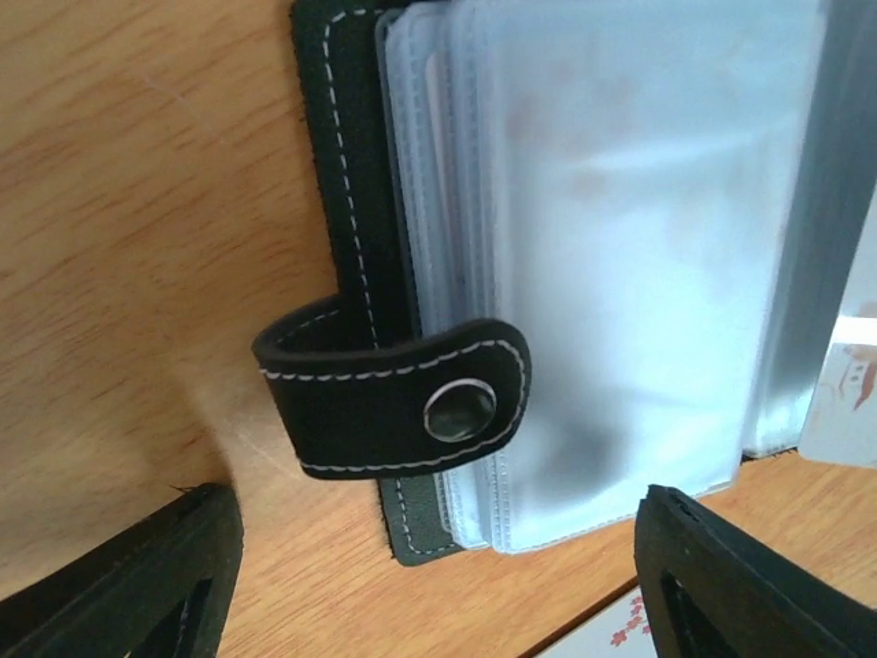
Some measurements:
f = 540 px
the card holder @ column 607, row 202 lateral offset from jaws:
Right by 1.0 in
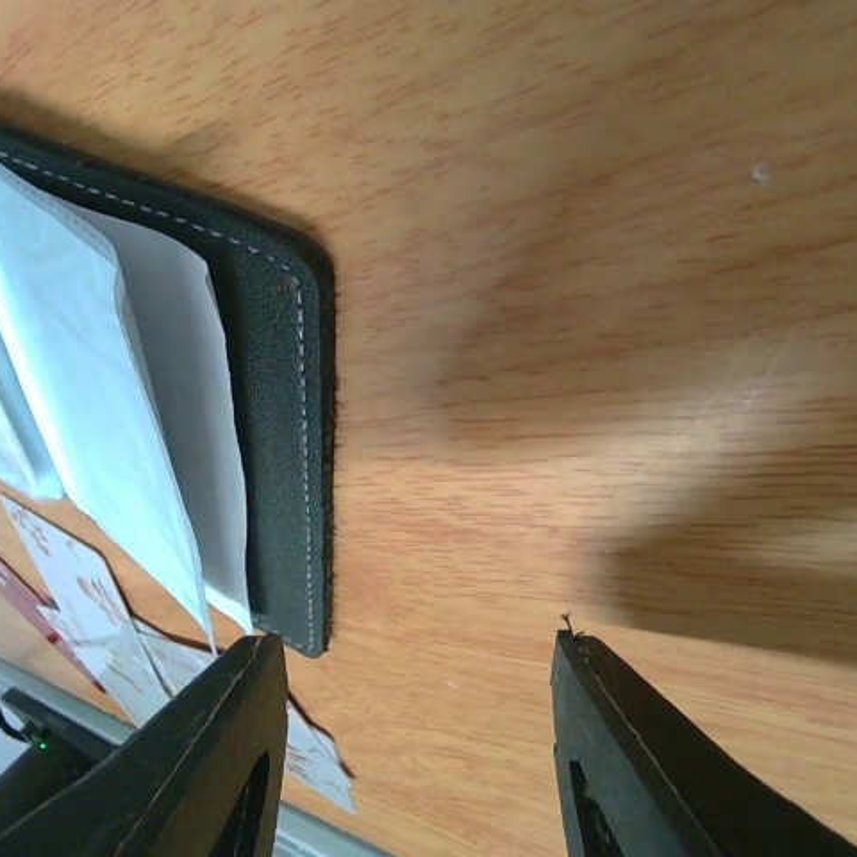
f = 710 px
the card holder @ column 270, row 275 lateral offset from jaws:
Left by 0.8 in
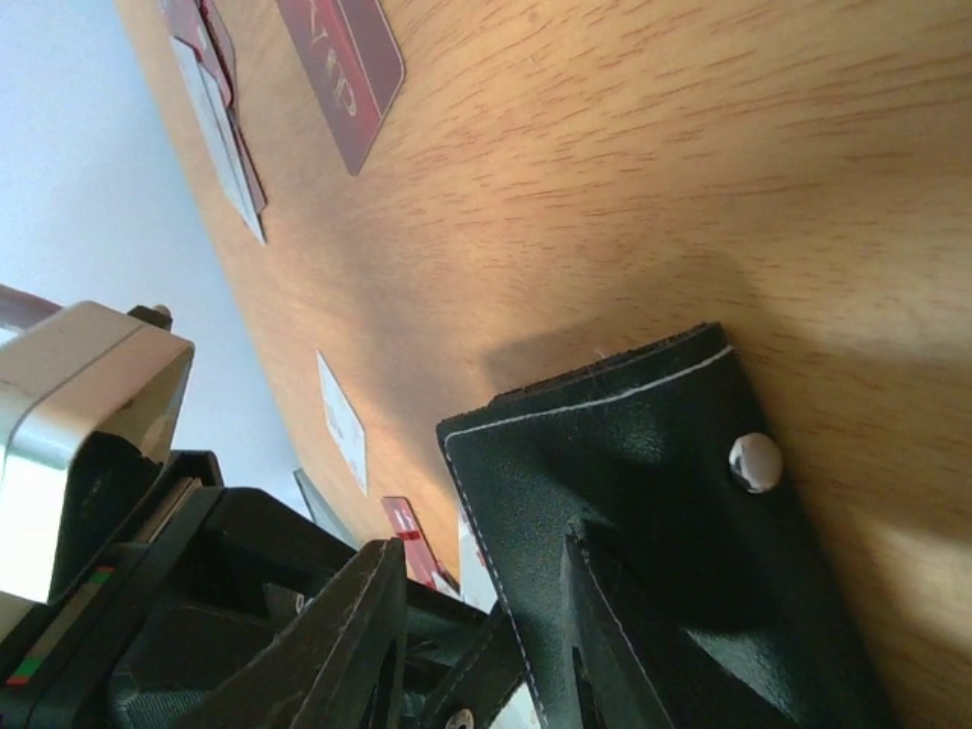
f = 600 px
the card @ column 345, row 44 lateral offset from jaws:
Left by 1.3 in
